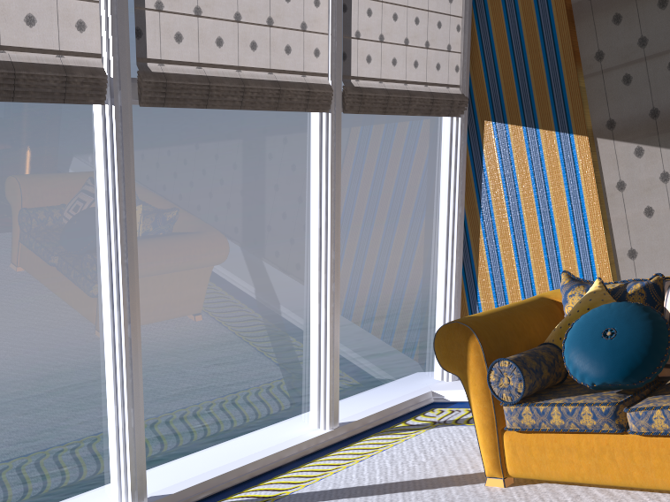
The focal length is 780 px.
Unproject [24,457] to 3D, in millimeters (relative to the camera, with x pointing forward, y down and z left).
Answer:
(24443, 6302, 9449)

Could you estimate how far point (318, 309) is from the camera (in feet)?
17.2

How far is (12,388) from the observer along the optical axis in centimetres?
2424

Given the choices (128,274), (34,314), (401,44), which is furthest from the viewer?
(34,314)

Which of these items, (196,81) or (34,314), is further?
(34,314)

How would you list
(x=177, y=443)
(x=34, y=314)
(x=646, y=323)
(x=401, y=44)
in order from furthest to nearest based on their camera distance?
1. (x=177, y=443)
2. (x=34, y=314)
3. (x=401, y=44)
4. (x=646, y=323)

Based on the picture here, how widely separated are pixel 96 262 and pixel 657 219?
2288 centimetres

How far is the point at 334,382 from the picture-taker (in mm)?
5293

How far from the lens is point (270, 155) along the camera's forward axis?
1143 inches

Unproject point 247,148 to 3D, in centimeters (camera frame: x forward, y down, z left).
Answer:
(2872, -369, 313)

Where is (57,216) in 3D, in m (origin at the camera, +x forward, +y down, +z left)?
(25.33, -1.09, 8.72)

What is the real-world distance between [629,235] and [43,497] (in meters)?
23.7

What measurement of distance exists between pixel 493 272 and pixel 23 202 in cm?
2179

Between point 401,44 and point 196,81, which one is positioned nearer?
point 196,81

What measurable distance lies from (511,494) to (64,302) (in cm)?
2351

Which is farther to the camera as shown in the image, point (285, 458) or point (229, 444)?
point (229, 444)

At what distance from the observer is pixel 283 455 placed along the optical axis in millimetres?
4983

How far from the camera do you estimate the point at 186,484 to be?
456cm

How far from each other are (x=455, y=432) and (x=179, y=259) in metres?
23.2

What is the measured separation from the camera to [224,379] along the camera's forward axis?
27976 mm

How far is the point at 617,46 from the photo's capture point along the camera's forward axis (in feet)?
17.1

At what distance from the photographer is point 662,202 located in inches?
201

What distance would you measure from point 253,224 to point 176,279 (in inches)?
135
